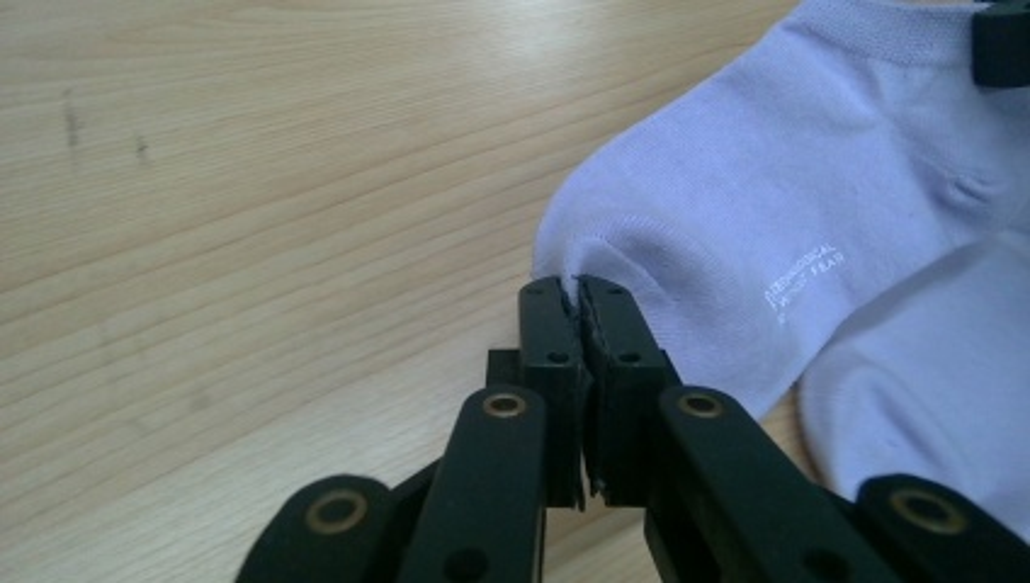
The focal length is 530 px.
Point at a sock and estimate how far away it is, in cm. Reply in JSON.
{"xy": [832, 163], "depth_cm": 15.7}
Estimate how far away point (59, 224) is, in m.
0.17
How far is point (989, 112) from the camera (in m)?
0.15
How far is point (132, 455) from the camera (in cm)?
14.3
